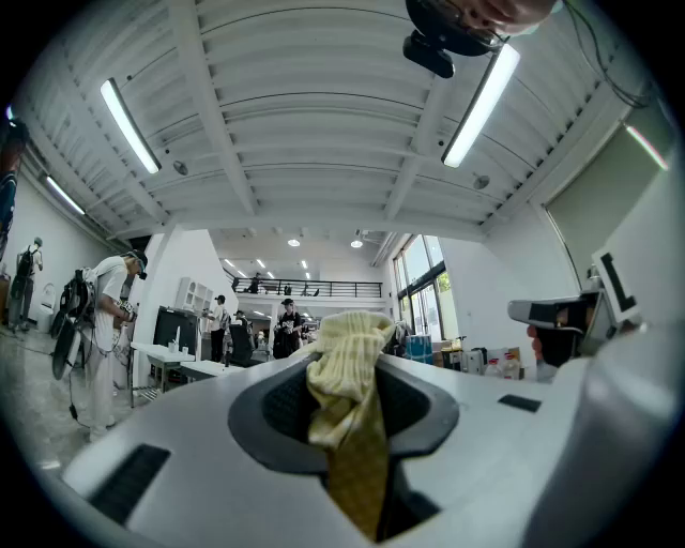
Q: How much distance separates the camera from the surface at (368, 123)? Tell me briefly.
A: Somewhere near 1.17 m.
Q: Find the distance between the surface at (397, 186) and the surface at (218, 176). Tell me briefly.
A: My estimate is 2.25 m.
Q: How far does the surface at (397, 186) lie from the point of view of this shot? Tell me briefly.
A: It's about 1.77 m away.
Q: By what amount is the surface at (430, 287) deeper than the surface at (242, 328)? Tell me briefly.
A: That's about 2.70 m.
